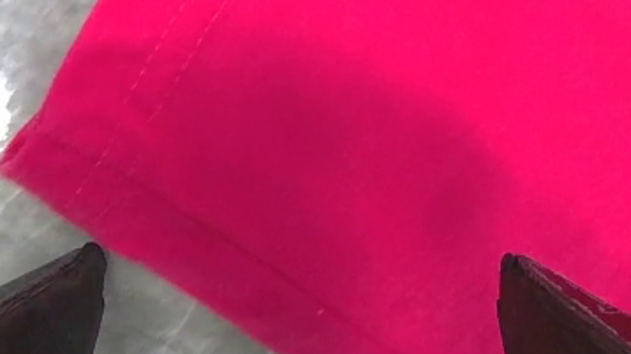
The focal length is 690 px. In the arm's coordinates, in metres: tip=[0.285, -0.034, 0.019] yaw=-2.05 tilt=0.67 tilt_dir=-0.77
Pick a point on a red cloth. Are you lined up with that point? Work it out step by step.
Red cloth: at (443, 16)
Where the gripper would land, going straight down: (289, 249)
Gap right in the picture ~ 0.034 m
Gap up in the picture ~ 0.052 m
Picture right, in the arm's axes = (cos(yaw), sin(yaw)) = (cos(-2.05), sin(-2.05)) = (-0.461, -0.887)
Picture up, in the arm's axes = (-sin(yaw), cos(yaw)) = (0.887, -0.461)
Move = gap right * picture right + gap up * picture up = 0.034 * (-0.461, -0.887) + 0.052 * (0.887, -0.461) = (0.030, -0.054) m
New position = tip + move = (0.285, -0.034) + (0.030, -0.054) = (0.315, -0.088) m
Length of the move = sqrt(0.030**2 + (-0.054)**2) = 0.062 m
Lined up (within 0.02 m)? 0.062 >= 0.02, so no
